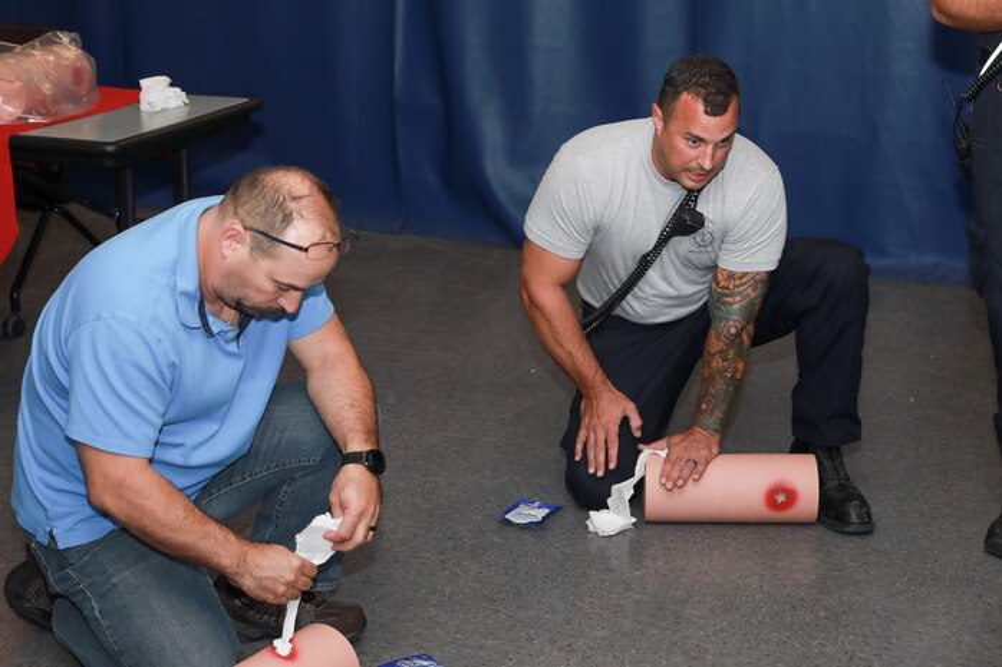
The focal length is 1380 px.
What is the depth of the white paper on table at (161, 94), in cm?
356.6
